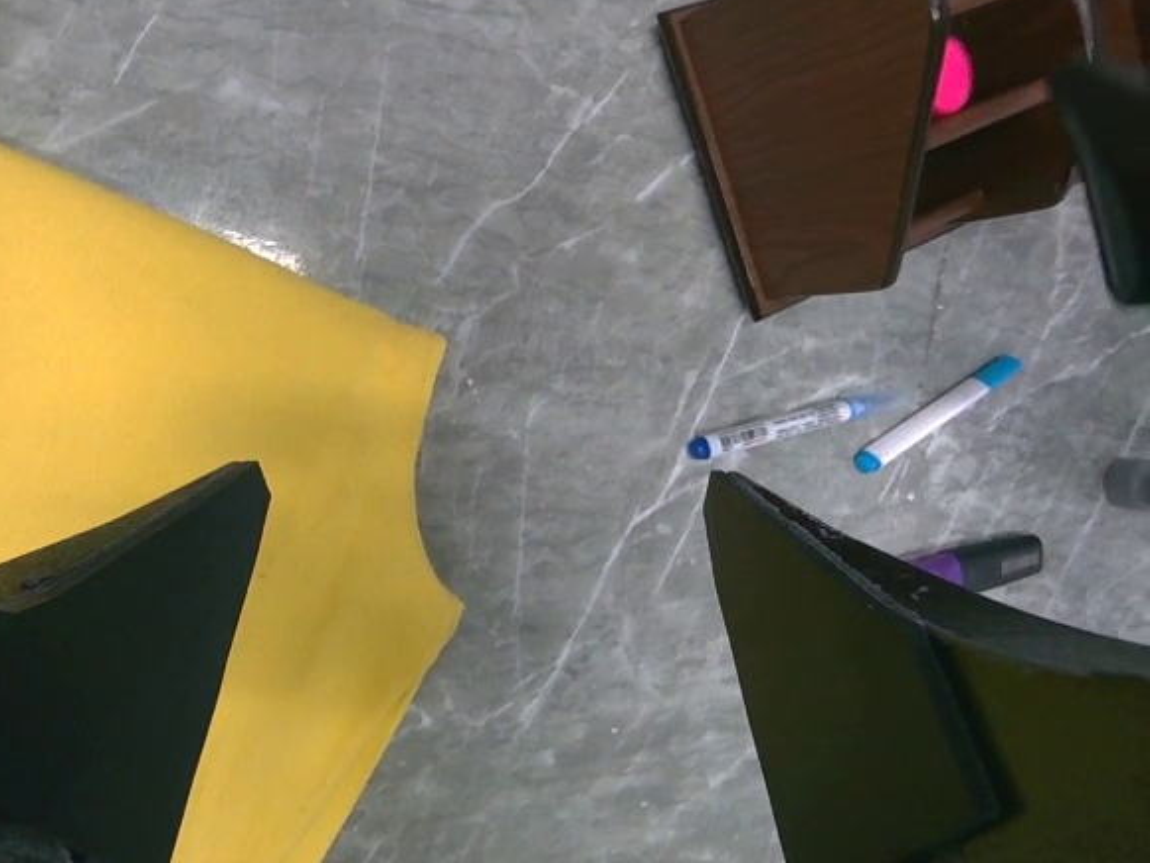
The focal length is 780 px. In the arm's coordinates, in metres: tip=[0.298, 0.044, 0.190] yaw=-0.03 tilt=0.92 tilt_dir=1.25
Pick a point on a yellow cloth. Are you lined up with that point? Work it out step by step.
Yellow cloth: pixel (88, 353)
Where the gripper would land if lowered vertically: (358, 435)
Gap right in the image ≈ -0.090 m
Gap up in the image ≈ 0.027 m
Image right, in the arm's axes = (cos(yaw), sin(yaw)) = (cos(-0.03), sin(-0.03)) = (1.000, -0.030)
Image up, in the arm's axes = (-sin(yaw), cos(yaw)) = (0.030, 1.000)
Move = gap right × image right + gap up × image up = -0.090 × (1.000, -0.030) + 0.027 × (0.030, 1.000) = (-0.089, 0.030) m
Goal = tip + move = (0.298, 0.044) + (-0.089, 0.030) = (0.209, 0.074) m
Length of the move = √((-0.089)² + 0.030²) = 0.094 m
Lined up (within 0.02 m)? 0.094 ≥ 0.02, so no
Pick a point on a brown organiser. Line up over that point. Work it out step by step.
Brown organiser: pixel (804, 70)
Where the gripper would land if lowered vertically: (358, 435)
Gap right in the image ≈ 0.156 m
Gap up in the image ≈ 0.139 m
Image right, in the arm's axes = (cos(yaw), sin(yaw)) = (cos(-0.03), sin(-0.03)) = (1.000, -0.030)
Image up, in the arm's axes = (-sin(yaw), cos(yaw)) = (0.030, 1.000)
Move = gap right × image right + gap up × image up = 0.156 × (1.000, -0.030) + 0.139 × (0.030, 1.000) = (0.160, 0.134) m
Goal = tip + move = (0.298, 0.044) + (0.160, 0.134) = (0.458, 0.178) m
Length of the move = √(0.160² + 0.134²) = 0.209 m
Lined up to begin with (within 0.02 m)? 0.209 ≥ 0.02, so no
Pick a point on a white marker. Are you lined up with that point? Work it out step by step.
White marker: pixel (998, 369)
Where the gripper would land if lowered vertically: (358, 435)
Gap right in the image ≈ 0.363 m
Gap up in the image ≈ 0.032 m
Image right, in the arm's axes = (cos(yaw), sin(yaw)) = (cos(-0.03), sin(-0.03)) = (1.000, -0.030)
Image up, in the arm's axes = (-sin(yaw), cos(yaw)) = (0.030, 1.000)
Move = gap right × image right + gap up × image up = 0.363 × (1.000, -0.030) + 0.032 × (0.030, 1.000) = (0.364, 0.021) m
Goal = tip + move = (0.298, 0.044) + (0.364, 0.021) = (0.662, 0.065) m
Length of the move = √(0.364² + 0.021²) = 0.365 m
Lined up (within 0.02 m)? 0.365 ≥ 0.02, so no
